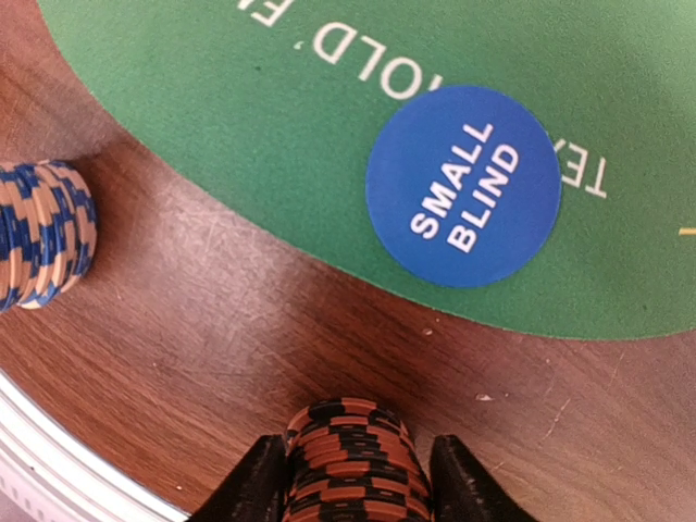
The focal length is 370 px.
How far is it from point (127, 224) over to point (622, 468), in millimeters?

210 millimeters

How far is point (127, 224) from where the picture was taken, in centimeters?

9.2 centimeters

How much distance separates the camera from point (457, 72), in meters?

0.079 meters

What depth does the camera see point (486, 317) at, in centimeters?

9.4 centimeters

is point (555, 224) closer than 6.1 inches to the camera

yes

